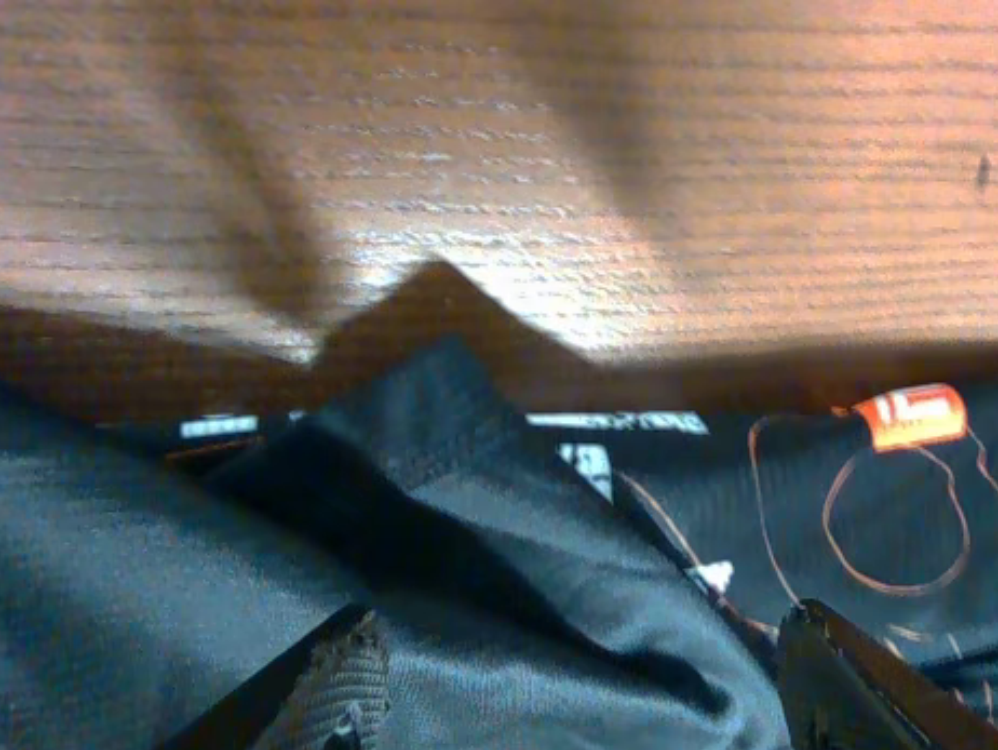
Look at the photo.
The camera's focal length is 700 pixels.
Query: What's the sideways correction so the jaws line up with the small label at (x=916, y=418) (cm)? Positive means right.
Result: 7.2
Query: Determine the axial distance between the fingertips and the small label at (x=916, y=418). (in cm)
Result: 6.1
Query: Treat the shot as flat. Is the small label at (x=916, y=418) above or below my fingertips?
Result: above
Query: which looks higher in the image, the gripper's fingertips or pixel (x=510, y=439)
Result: pixel (x=510, y=439)
